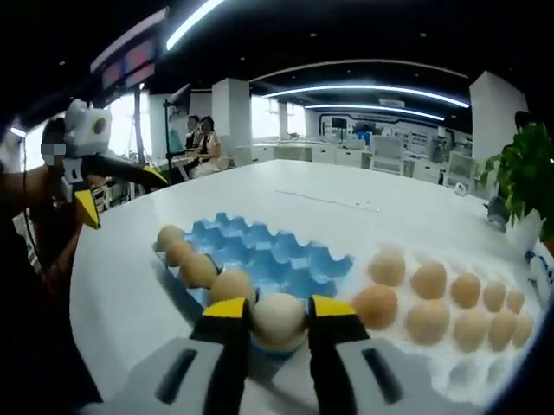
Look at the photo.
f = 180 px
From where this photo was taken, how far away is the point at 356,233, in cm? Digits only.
28.7
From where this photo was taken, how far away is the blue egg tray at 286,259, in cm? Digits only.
19.5
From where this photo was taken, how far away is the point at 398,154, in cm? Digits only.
189.8
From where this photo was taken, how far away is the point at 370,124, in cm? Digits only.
438.5
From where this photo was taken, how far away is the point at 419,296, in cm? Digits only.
11.6
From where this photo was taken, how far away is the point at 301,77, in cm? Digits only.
371.6
